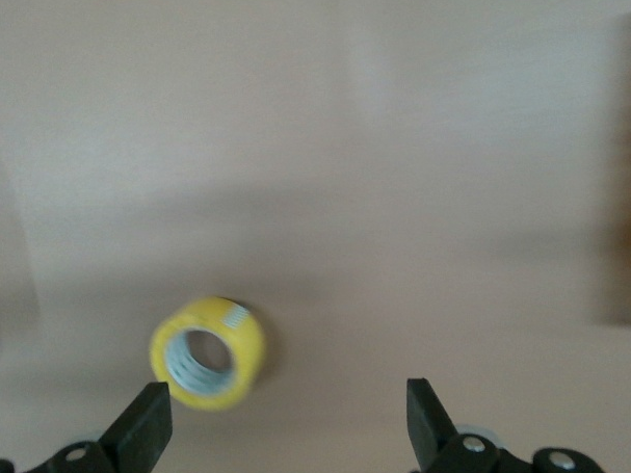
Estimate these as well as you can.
Q1. In this picture, how far from the camera is the tape? Reply in plain English.
A1. It's roughly 425 mm from the lens.

Q2. Is pixel (196, 239) set back farther from the camera than pixel (546, 151)? Yes or no?
A2. Yes.

Q3. which is nearer, pixel (358, 317) or pixel (466, 42)
Reply in plain English.
A3. That would be pixel (466, 42).

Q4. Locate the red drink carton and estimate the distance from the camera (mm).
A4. This photo doesn't show any red drink carton.

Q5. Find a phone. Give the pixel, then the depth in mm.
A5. I'd need a view that shows the phone, and this one doesn't.

